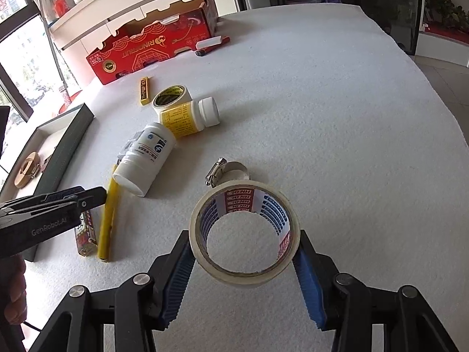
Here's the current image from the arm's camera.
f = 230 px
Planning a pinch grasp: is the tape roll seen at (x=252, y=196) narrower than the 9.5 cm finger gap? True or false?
True.
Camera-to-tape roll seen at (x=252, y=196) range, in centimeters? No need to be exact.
Approx. 12 cm.
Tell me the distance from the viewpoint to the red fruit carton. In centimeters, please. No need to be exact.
Approx. 37 cm.
